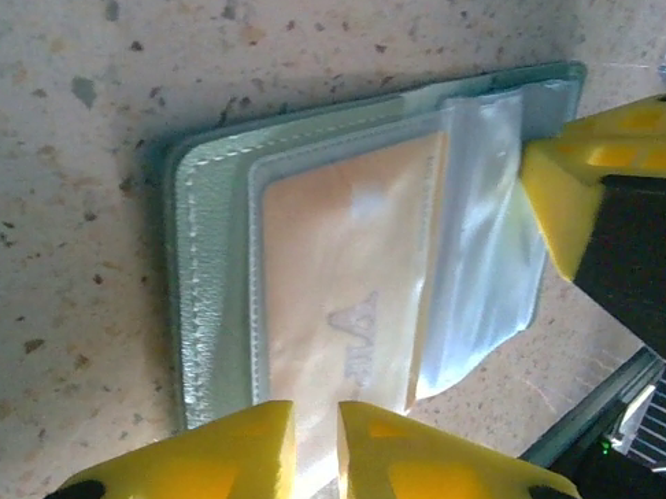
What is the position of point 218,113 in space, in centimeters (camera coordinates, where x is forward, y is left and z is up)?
(9.0, 2.0, 2.3)

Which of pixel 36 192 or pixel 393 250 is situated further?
pixel 393 250

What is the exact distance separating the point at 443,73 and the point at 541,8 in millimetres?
48

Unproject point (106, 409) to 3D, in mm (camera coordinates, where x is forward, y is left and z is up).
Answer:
(96, 41, -29)

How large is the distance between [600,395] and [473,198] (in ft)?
1.307

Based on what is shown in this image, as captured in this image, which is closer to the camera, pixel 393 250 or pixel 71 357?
pixel 71 357

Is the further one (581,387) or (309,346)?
(581,387)

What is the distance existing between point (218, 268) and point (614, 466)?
46.6 cm

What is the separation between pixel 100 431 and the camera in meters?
0.097

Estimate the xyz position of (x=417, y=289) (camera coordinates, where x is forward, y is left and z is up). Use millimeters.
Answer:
(145, -22, -11)

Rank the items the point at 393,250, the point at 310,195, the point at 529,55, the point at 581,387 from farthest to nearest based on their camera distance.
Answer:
the point at 581,387 > the point at 529,55 > the point at 393,250 > the point at 310,195

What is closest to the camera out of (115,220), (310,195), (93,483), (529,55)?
(93,483)

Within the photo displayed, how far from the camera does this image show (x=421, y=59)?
124mm

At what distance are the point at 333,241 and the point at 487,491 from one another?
63mm

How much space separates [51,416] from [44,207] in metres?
0.037

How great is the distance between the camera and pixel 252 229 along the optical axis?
0.329ft

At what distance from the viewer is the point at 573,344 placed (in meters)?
0.326

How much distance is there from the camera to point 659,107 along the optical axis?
0.503 feet

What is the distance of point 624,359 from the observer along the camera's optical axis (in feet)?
1.561

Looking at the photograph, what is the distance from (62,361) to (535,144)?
5.48 inches

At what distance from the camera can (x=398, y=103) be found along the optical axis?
0.117 meters

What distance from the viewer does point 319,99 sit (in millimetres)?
106

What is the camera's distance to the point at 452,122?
5.18 inches
